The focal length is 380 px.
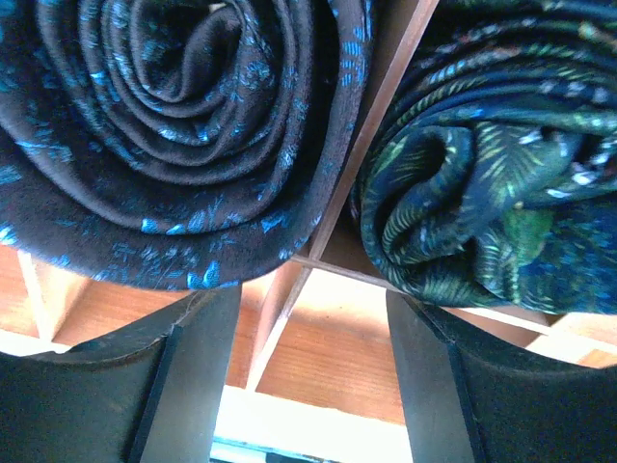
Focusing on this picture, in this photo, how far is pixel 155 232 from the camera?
0.098 metres

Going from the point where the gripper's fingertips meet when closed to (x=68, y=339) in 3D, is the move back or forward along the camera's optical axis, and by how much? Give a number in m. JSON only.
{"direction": "forward", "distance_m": 0.056}

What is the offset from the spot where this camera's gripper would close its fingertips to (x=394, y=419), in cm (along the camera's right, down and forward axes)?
(5.8, 11.3, 11.8)

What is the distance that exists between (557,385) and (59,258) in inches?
3.97

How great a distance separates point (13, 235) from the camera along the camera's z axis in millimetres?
84

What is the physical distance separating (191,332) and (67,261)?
0.034m

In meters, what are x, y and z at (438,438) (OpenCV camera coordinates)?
(0.028, 0.046, 0.085)

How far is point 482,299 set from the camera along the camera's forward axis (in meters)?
0.098

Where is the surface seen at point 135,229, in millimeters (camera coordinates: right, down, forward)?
(-46, -2, 97)

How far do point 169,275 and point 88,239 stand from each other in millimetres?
21

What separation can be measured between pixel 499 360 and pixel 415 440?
0.045m

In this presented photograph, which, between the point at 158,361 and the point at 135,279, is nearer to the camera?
the point at 158,361

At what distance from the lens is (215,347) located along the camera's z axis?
0.369 ft

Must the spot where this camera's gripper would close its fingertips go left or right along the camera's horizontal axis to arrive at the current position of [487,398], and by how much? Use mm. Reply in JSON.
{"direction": "right", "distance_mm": 29}

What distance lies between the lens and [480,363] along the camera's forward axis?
0.219 ft

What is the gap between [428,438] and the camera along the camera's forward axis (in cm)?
9.1

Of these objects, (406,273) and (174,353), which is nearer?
(174,353)

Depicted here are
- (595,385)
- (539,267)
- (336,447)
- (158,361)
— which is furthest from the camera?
(336,447)

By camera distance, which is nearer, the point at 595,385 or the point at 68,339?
the point at 595,385

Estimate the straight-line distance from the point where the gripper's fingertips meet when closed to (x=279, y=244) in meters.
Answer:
0.060

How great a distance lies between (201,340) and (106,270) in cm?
2.9

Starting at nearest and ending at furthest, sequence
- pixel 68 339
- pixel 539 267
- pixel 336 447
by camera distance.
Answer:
1. pixel 539 267
2. pixel 68 339
3. pixel 336 447

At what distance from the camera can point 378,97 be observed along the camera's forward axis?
0.082m

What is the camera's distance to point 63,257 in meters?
0.089

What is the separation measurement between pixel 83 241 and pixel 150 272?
18mm

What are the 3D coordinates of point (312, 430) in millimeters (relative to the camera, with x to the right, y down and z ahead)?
(-1, 150, 288)

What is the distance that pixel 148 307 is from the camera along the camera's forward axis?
0.224m
